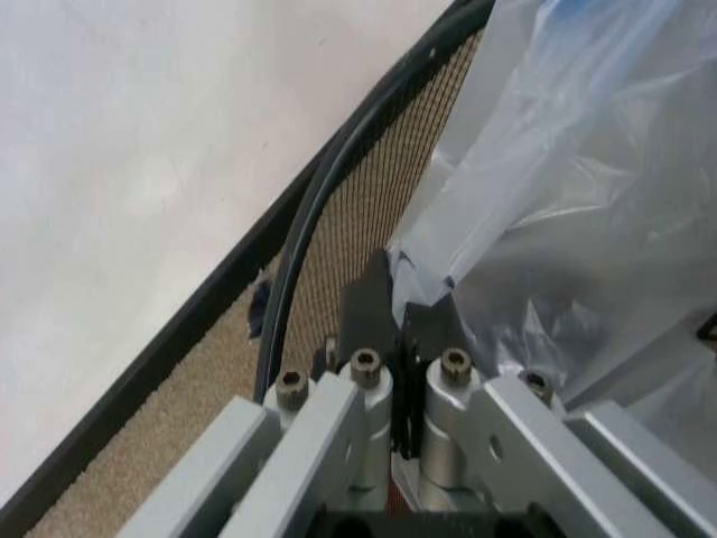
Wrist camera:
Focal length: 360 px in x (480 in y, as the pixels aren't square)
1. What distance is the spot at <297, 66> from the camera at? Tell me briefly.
The depth is 33.8 cm.
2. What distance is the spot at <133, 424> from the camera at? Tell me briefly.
The depth is 45.5 cm.
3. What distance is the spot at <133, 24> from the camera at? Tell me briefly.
The depth is 24.7 cm.
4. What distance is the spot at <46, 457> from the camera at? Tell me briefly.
The depth is 42.4 cm.
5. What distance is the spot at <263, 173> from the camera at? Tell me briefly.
The depth is 38.3 cm.
